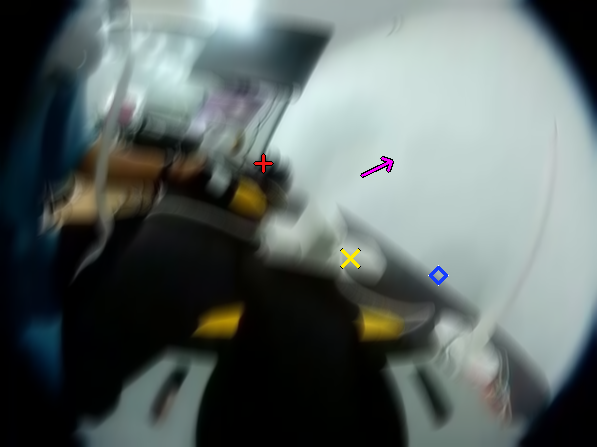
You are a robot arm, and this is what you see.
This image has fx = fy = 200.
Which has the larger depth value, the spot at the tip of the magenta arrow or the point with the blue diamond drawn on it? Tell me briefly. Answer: The spot at the tip of the magenta arrow.
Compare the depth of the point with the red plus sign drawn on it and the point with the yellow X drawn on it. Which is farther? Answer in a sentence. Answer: The point with the red plus sign drawn on it, by depth.
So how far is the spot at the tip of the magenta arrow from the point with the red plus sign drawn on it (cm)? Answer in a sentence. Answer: It's about 99.6 centimetres.
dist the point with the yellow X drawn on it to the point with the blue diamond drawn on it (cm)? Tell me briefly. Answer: Approximately 43.2 centimetres.
